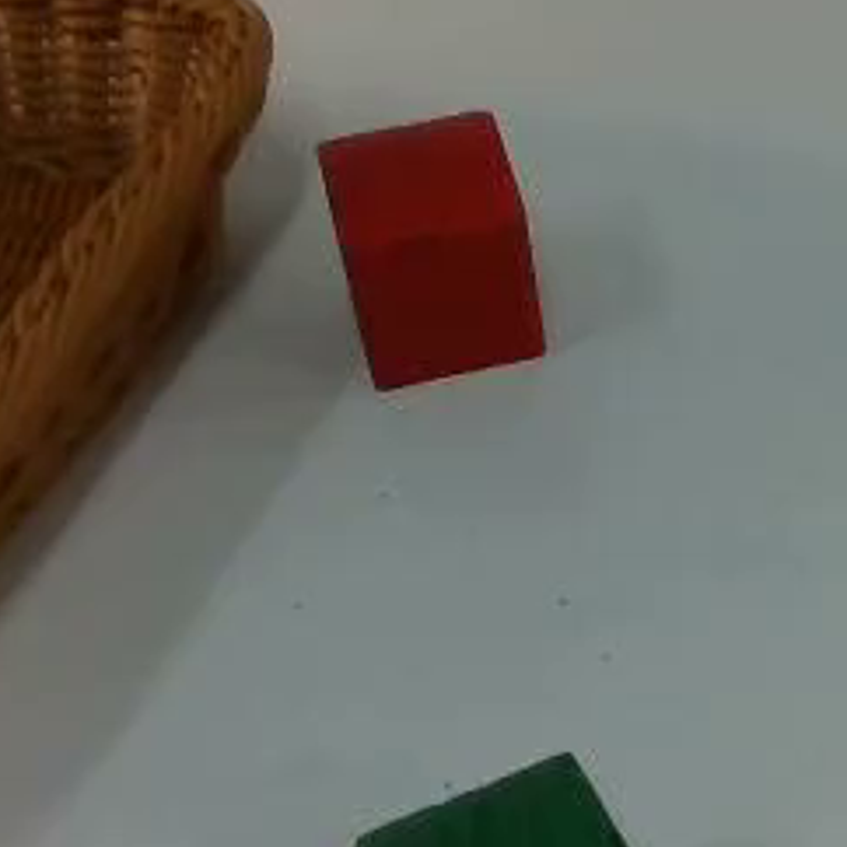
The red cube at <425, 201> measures 4.7 centimetres across.
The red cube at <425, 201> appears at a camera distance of 55.5 centimetres.
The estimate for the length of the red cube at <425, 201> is 6.6 centimetres.
